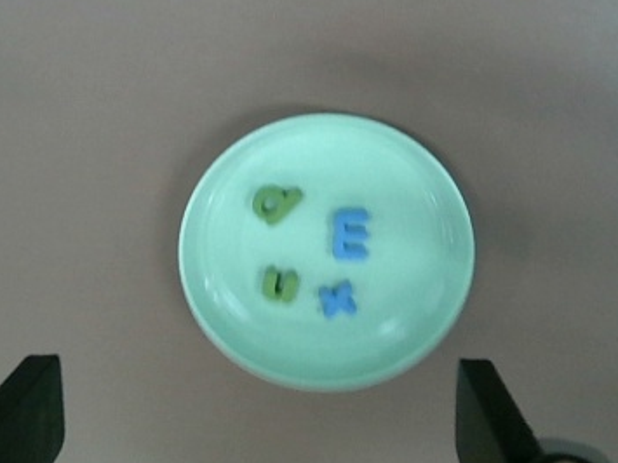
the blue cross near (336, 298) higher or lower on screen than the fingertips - Higher.
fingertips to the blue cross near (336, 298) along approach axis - 12.3 inches.
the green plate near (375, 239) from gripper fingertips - 12.7 inches.
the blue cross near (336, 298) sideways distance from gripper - 1.4 inches to the right.
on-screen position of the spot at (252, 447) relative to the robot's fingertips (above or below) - Below.
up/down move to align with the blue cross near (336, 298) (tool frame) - 3.1 inches down.
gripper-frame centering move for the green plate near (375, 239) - 2.4 inches to the right, 1.4 inches down.
